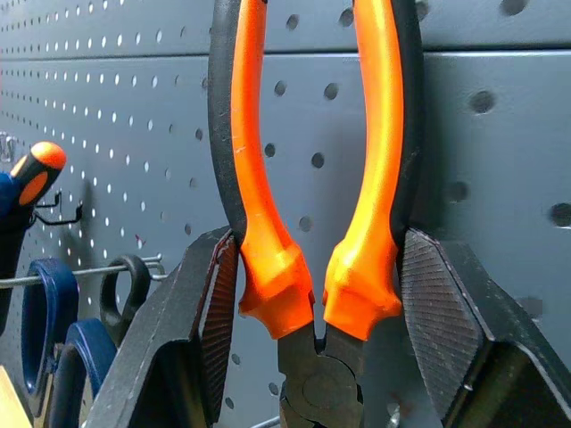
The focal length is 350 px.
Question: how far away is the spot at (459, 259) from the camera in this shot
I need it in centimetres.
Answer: About 7 centimetres

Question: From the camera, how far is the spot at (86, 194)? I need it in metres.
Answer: About 0.28 metres

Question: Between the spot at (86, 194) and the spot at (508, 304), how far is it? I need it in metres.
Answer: About 0.30 metres

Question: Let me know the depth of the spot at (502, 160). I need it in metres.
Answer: About 0.10 metres

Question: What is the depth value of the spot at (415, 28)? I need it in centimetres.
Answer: About 8 centimetres

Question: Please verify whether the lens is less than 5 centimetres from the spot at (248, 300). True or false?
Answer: False

